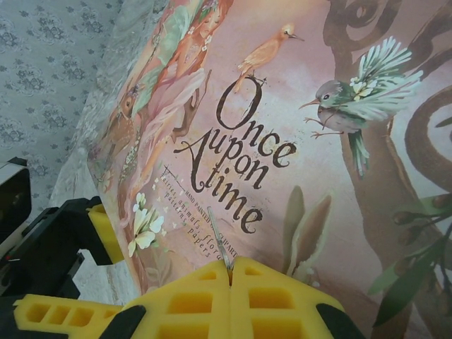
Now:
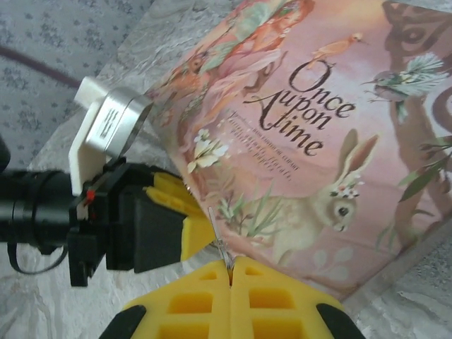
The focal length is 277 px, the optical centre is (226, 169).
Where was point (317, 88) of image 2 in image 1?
[248, 121]
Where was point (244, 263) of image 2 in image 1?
on the gripper
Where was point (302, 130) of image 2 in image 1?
[237, 191]
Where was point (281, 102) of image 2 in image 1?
[211, 147]
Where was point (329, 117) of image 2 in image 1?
[266, 168]
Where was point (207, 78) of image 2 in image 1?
[139, 121]
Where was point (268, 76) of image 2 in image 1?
[194, 110]
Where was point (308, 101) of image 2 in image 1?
[240, 143]
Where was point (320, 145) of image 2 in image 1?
[259, 216]
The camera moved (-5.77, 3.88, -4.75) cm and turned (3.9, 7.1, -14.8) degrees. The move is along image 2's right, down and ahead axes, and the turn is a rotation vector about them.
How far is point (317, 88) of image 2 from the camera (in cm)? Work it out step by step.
In image 1: (248, 121)
Lens distortion: small
Without the rotation = (248, 121) rotated by (-3.9, -7.1, 14.8) degrees = (223, 143)
Parallax in x = 223 - 317 = -94 px
Pixels from centre = 223 - 226 = -3 px
Depth = (focal length * move right - pixels from centre * move ahead) / parallax = (277 * (-5.77) - (-3) * (-4.75)) / (-94) = (-1598.29 - 14.25) / (-94) = -1612.54 / (-94) = 17.2 cm
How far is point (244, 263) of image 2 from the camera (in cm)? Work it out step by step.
In image 1: it moves with the camera, so can't triangulate
Estimated depth ≈ 8.6 cm
